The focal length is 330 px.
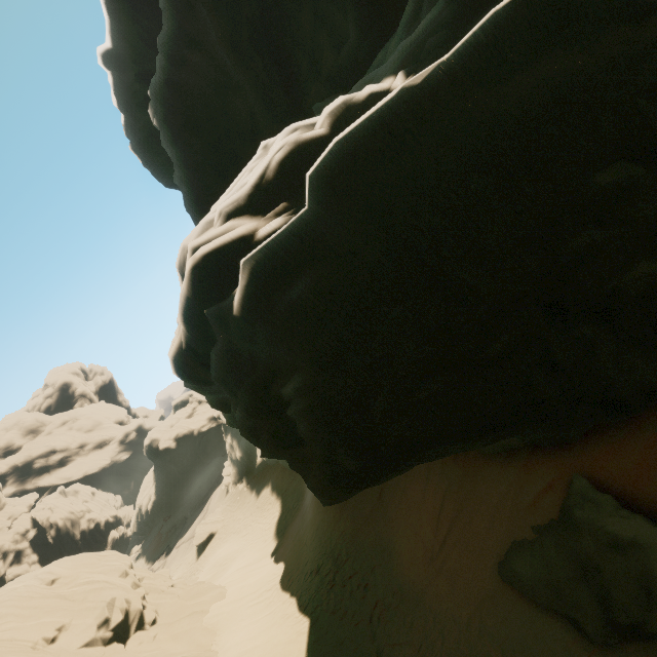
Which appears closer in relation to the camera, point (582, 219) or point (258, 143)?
point (582, 219)

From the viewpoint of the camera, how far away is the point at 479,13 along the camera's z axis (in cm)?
622

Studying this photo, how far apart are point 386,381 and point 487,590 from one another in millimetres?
6436

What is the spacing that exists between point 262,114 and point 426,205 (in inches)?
759

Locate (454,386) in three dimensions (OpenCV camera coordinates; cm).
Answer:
(206, 95, 539)

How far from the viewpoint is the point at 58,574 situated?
1822 cm

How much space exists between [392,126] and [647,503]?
25.5ft

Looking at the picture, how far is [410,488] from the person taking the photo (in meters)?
11.1

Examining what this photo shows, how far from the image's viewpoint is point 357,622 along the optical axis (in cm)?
1065

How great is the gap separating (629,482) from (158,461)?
2072 inches

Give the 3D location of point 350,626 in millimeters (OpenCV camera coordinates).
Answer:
(720, 9731, 10719)

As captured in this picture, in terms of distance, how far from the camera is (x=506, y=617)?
23.1 feet

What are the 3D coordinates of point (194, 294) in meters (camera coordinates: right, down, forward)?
(-2.69, -0.69, 6.61)

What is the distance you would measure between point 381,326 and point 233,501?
1417 inches

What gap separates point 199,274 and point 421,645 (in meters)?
10.8

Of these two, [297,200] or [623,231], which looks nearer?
[623,231]

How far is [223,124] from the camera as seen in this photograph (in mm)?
21031

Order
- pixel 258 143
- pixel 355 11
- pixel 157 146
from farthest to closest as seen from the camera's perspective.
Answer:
pixel 157 146 > pixel 258 143 > pixel 355 11

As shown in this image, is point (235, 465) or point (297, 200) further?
point (235, 465)

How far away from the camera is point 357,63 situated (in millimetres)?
16625

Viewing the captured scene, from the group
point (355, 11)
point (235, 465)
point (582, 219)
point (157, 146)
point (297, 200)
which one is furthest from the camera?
point (157, 146)

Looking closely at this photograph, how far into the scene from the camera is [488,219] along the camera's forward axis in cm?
443

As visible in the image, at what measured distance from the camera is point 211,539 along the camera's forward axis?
31.9 meters
